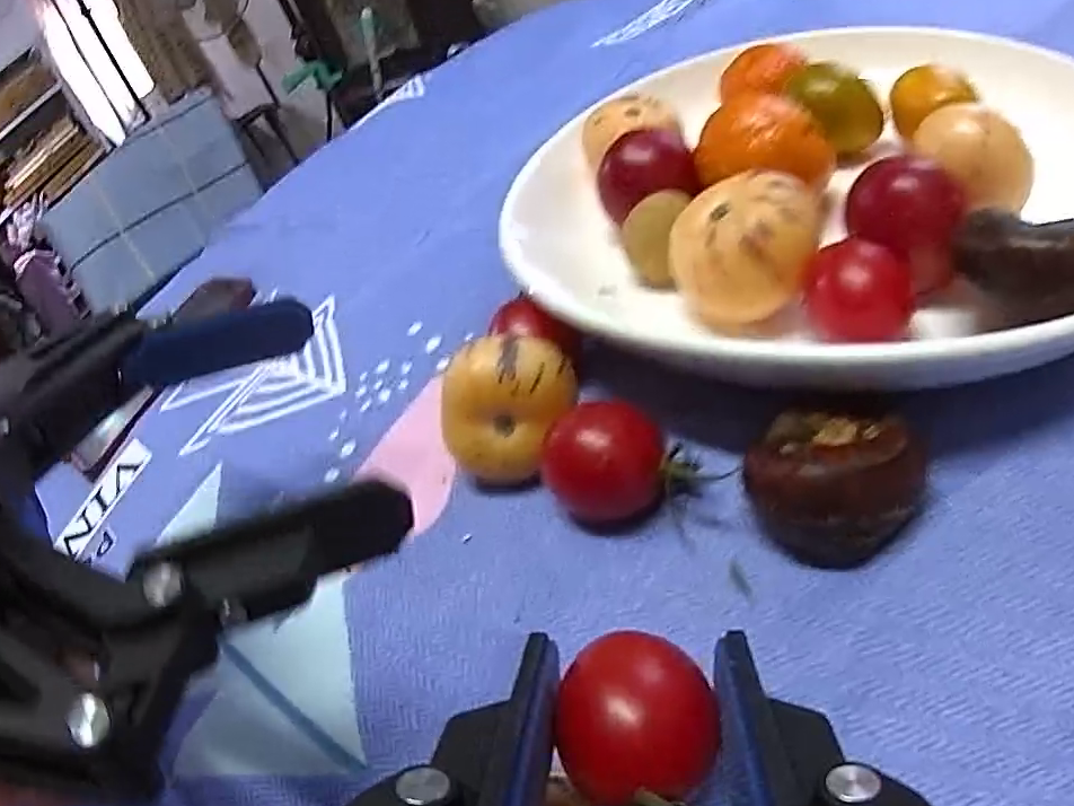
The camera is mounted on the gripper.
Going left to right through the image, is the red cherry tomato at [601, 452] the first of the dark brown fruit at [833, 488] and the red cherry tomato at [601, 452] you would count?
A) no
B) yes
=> B)
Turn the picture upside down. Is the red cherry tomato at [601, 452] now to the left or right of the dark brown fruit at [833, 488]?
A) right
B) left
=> A)
